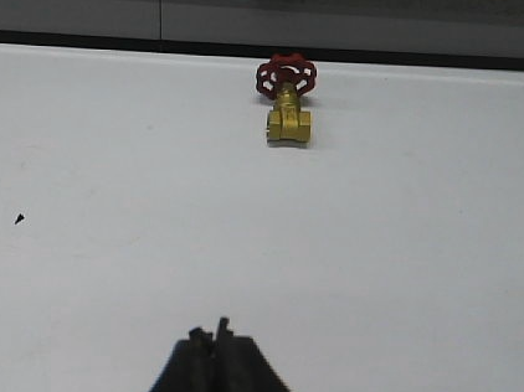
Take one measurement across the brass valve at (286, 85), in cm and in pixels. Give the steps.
Real span ≈ 7.2 cm
Opposite edges: (286, 56), (286, 139)
Apparent span = 139 - 56 = 83 px
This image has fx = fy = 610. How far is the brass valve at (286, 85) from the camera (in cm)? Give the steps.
Distance = focal length · real span / apparent span = 610 · 7.2 / 83 = 52.9 cm
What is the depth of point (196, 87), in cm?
54.8
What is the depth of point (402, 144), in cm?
51.0
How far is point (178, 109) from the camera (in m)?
0.525
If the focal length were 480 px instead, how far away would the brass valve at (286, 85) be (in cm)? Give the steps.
Distance = focal length · real span / apparent span = 480 · 7.2 / 83 = 41.6 cm
